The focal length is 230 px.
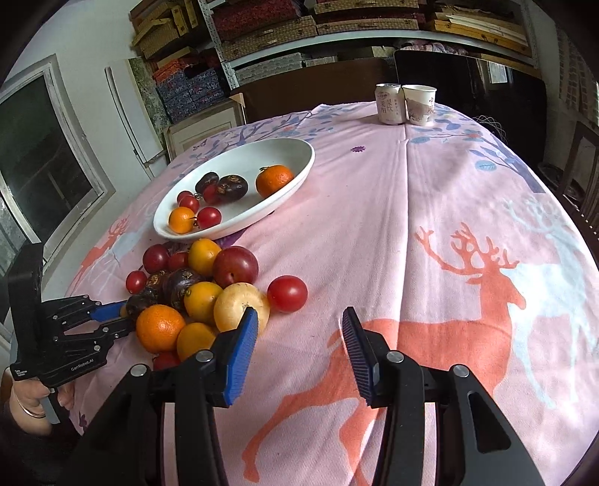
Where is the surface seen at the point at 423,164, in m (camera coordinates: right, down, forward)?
(0.170, -0.127, 0.272)

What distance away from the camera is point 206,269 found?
20.9 cm

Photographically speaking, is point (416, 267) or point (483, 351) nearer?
point (483, 351)

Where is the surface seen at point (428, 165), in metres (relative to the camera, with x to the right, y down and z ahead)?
(0.175, -0.123, 0.266)

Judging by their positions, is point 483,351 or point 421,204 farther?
point 421,204

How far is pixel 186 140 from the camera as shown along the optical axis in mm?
1266

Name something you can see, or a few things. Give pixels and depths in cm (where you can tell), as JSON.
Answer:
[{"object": "pale yellow fruit", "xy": [239, 307]}, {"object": "paper cup", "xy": [419, 104], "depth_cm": 34.4}, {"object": "can", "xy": [389, 102], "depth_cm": 37.5}, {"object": "pink cloth", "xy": [431, 232], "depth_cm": 19.2}]

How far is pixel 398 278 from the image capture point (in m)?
0.17

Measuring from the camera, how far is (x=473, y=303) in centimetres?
13.5

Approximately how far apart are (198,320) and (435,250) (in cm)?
20.8

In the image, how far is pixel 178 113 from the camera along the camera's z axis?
126.8cm

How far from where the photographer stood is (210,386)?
0.07m

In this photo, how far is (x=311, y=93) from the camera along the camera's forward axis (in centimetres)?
102.3

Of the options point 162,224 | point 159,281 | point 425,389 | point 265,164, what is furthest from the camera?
point 265,164

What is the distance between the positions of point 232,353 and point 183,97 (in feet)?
5.82

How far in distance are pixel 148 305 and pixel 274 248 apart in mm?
141

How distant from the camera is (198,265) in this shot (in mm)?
207

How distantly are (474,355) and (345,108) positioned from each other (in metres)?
0.65
